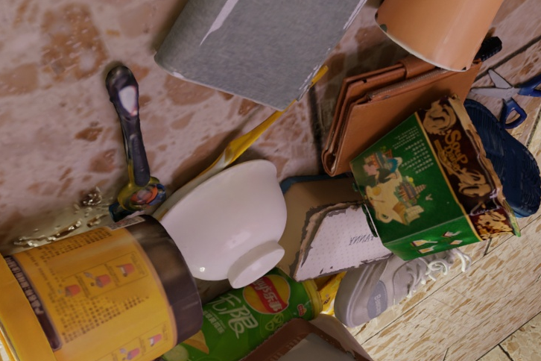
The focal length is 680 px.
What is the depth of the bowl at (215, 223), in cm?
54.4
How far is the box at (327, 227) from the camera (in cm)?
66.6
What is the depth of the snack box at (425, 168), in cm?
57.3
